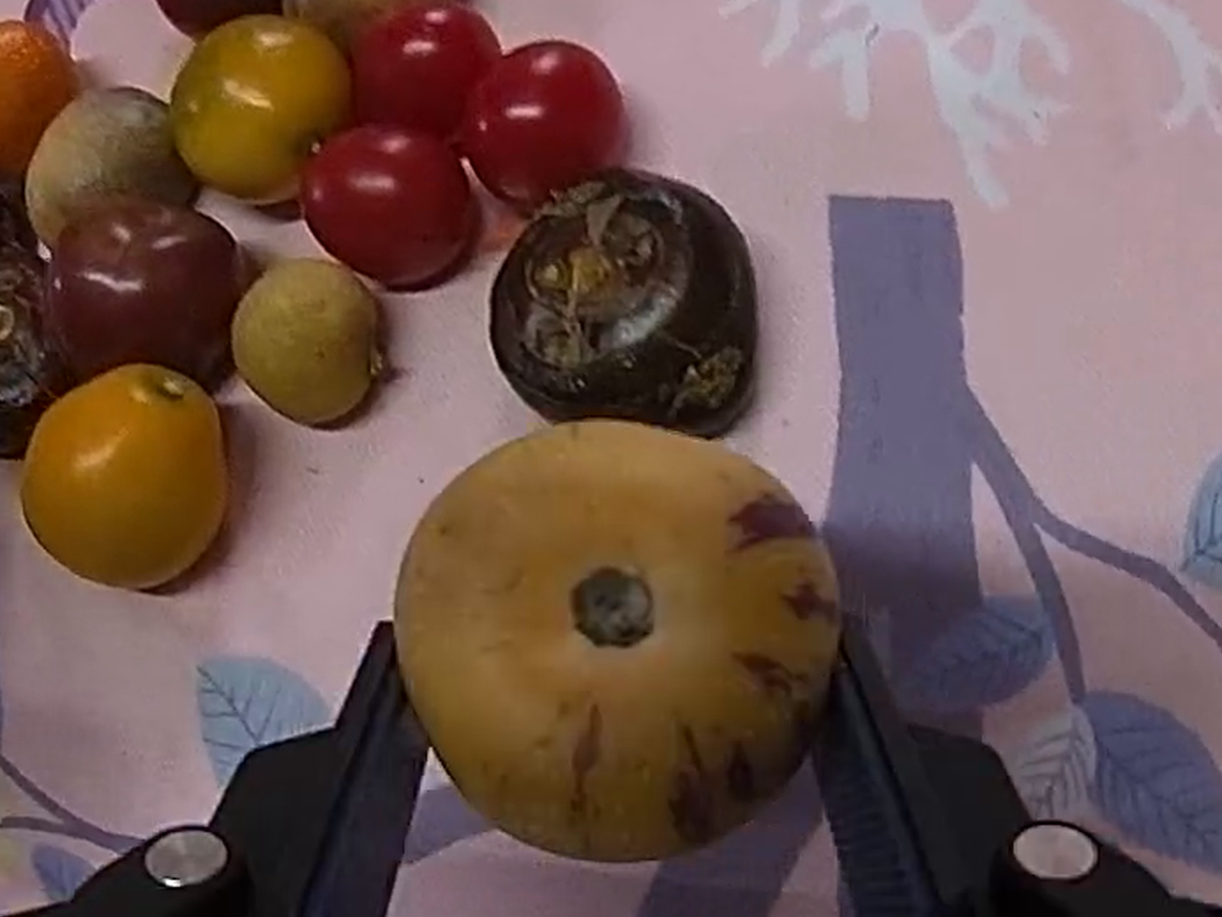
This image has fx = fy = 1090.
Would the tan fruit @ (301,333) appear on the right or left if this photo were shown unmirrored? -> Left
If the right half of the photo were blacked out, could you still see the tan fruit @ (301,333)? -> Yes
